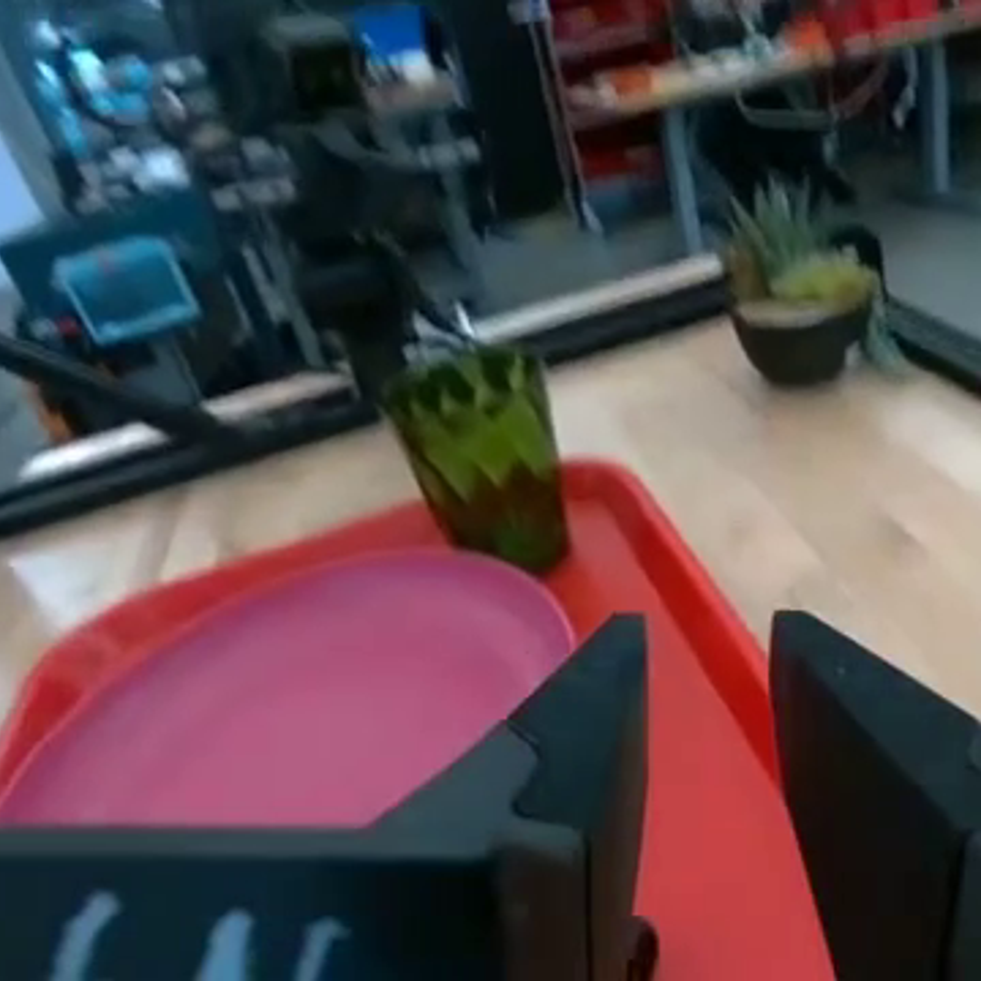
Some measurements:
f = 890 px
I need to line up with the green cup. How far sideways? Measure in metres. Round it. Number only. Positive means right.
-0.09
How far forward until the jaws are level with the green cup? Measure in metres. Round it. Number only.
0.37
